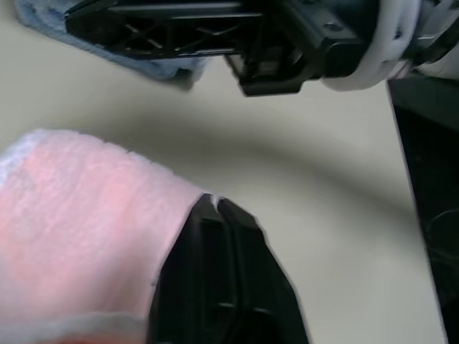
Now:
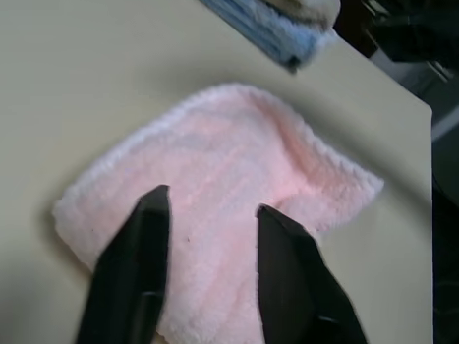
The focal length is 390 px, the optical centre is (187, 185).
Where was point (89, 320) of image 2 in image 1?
on the gripper
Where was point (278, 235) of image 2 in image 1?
on the gripper
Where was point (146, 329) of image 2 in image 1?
on the gripper
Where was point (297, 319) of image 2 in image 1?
on the gripper
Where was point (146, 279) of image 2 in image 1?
on the gripper
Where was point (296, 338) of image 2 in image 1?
on the gripper
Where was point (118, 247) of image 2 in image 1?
on the gripper
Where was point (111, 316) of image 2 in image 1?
on the gripper
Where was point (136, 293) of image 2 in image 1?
on the gripper
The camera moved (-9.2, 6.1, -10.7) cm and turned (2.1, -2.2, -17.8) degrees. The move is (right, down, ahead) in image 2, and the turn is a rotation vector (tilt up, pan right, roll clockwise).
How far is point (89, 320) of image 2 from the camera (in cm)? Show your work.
In image 1: it moves with the camera, so can't triangulate
Depth ≈ 7.2 cm
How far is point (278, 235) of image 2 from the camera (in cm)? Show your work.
In image 1: it moves with the camera, so can't triangulate
Depth ≈ 11.1 cm
